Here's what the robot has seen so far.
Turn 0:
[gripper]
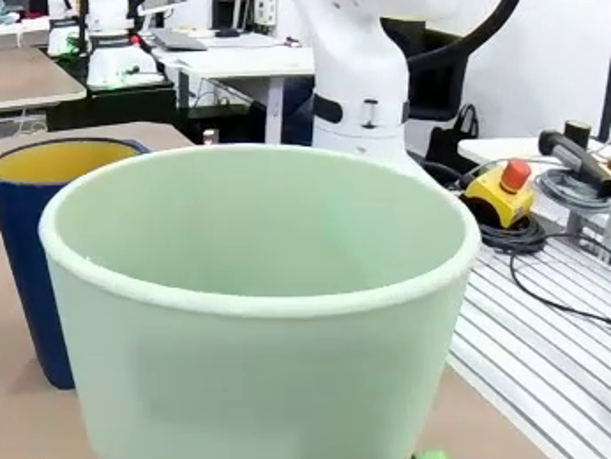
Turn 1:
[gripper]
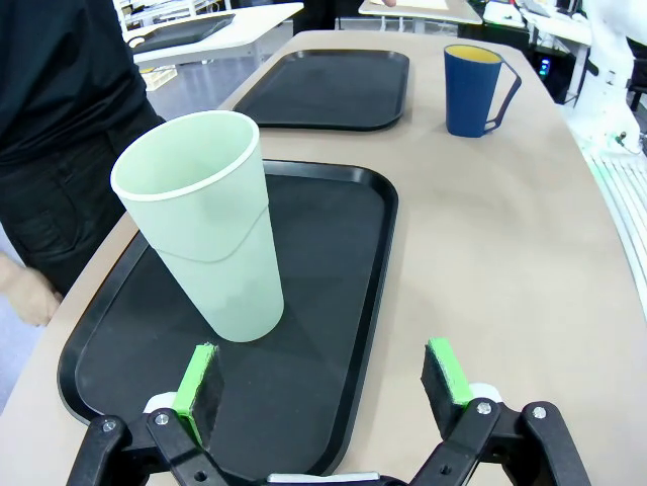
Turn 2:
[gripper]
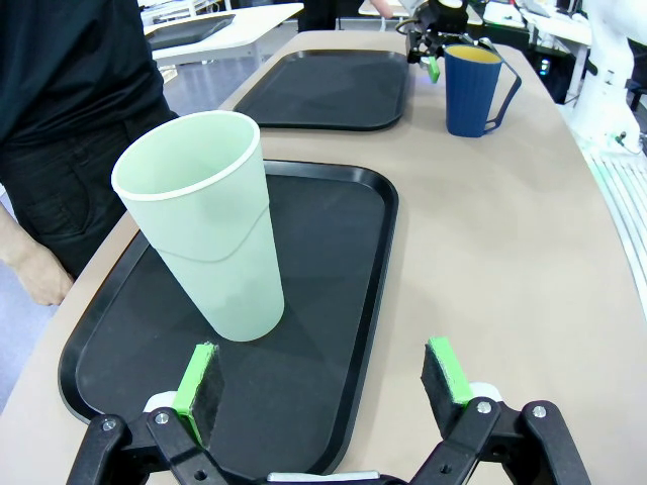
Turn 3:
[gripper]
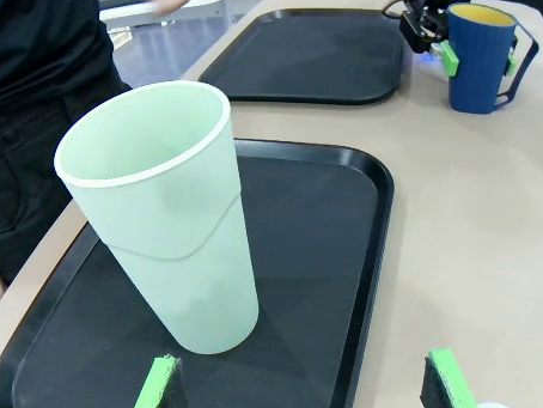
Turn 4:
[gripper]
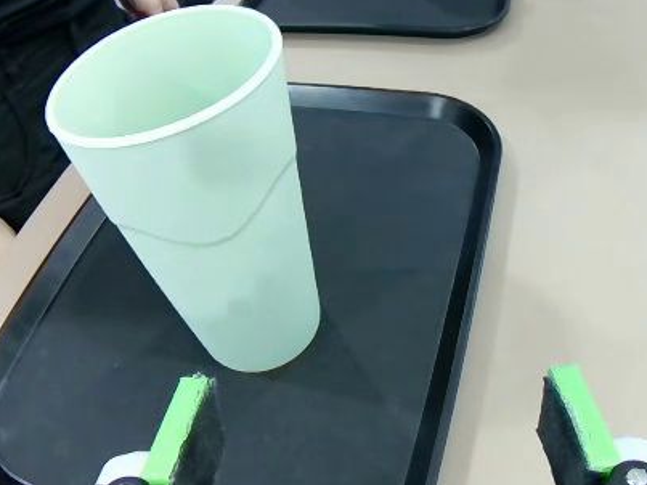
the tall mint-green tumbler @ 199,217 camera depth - 0.192 m.
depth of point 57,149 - 0.524 m.
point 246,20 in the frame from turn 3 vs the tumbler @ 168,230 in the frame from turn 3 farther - Point 246,20 in the frame from turn 3.
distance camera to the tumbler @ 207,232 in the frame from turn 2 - 0.181 m.
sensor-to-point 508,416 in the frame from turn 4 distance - 0.256 m.
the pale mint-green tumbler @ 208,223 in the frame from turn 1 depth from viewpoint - 0.176 m.
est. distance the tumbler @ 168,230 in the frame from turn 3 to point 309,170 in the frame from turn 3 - 0.242 m.
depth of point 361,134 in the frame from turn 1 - 0.484 m.
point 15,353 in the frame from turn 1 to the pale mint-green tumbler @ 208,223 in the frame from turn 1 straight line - 1.841 m.
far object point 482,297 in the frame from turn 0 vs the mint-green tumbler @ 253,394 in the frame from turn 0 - Point 482,297 in the frame from turn 0.
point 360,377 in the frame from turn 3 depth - 0.256 m.
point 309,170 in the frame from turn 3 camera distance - 0.410 m.
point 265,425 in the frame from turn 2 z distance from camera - 0.237 m.
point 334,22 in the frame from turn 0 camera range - 0.722 m.
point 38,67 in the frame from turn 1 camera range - 0.293 m.
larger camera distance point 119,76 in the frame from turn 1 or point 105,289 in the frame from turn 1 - Point 119,76 in the frame from turn 1.
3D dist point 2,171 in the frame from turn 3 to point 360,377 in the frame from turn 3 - 0.458 m.
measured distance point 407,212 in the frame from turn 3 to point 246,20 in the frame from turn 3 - 0.583 m.
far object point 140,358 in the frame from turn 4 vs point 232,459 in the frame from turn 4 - Point 140,358 in the frame from turn 4.
